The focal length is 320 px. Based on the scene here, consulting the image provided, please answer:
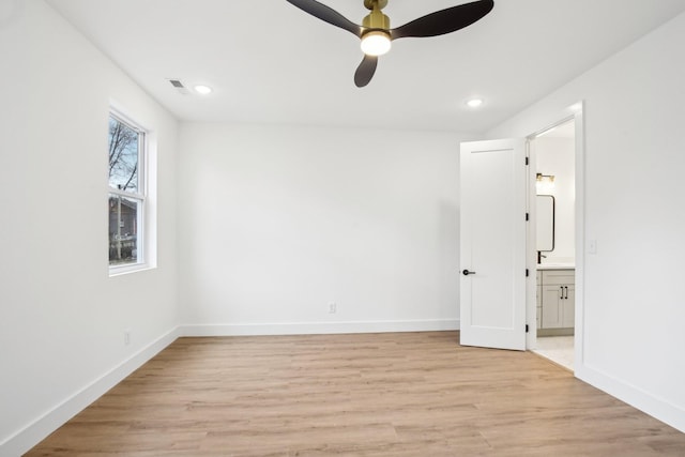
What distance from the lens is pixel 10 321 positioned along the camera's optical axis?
1697 millimetres

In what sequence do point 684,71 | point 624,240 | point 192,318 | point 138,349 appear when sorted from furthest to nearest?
point 192,318, point 138,349, point 624,240, point 684,71

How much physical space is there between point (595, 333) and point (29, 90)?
4275 millimetres

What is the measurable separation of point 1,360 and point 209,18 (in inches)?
88.7

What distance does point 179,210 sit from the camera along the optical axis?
3877mm

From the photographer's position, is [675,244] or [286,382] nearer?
[675,244]

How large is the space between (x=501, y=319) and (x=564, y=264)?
4.81 feet

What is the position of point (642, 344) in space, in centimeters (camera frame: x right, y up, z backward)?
(211, -81, -223)

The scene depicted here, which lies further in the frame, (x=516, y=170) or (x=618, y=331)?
(x=516, y=170)

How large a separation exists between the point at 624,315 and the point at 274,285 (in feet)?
11.0

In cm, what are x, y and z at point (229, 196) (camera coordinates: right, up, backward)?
(-140, 40, -392)

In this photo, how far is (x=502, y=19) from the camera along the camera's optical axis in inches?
79.4

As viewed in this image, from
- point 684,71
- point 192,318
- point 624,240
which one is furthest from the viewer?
point 192,318

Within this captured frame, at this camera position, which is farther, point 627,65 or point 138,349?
point 138,349

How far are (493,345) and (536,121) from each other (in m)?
2.41

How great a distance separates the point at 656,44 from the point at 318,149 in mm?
3085

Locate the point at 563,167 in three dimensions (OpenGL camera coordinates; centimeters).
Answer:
(311, 86, -446)

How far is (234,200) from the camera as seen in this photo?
12.9 ft

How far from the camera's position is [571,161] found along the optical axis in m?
4.48

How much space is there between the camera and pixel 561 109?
2936 mm

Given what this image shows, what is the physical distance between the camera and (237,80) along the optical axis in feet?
9.31

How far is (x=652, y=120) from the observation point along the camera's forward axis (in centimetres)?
218

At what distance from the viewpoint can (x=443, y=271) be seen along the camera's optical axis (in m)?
4.18
